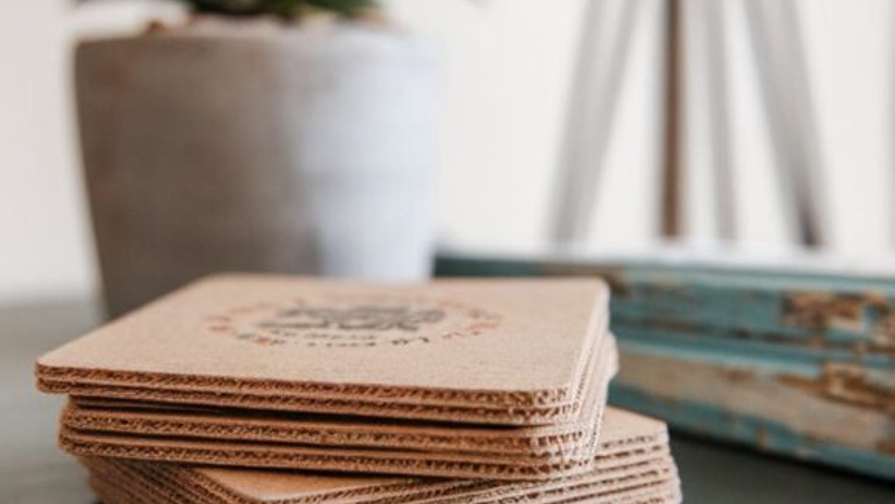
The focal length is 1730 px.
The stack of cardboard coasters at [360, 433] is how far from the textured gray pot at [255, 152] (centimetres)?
17.4

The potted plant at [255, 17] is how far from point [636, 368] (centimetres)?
16.1

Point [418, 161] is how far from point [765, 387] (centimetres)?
13.7

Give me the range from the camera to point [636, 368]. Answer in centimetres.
43.6

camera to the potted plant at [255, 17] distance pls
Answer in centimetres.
52.0

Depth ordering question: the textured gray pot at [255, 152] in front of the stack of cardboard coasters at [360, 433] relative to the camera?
No

